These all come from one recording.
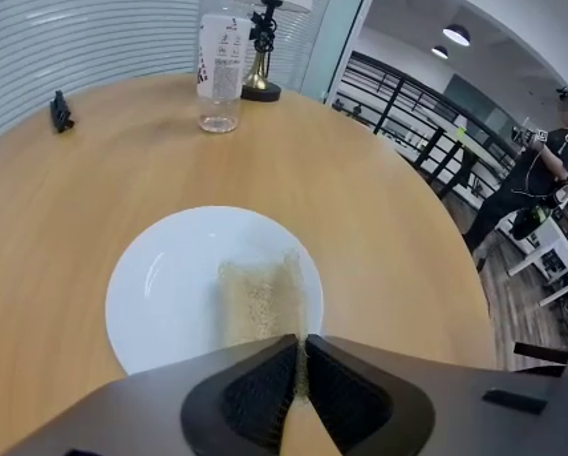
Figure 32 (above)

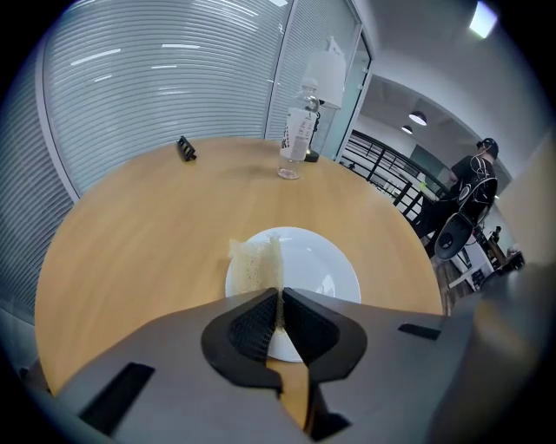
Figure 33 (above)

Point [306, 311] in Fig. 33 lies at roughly 7 cm from the camera.
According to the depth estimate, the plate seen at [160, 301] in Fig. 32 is 13 cm from the camera.
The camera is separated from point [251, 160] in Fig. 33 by 37 cm.
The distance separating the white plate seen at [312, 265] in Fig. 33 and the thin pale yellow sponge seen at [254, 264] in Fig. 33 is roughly 7 cm.
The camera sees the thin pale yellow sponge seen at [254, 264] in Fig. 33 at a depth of 13 cm.
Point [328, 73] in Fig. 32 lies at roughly 204 cm from the camera.
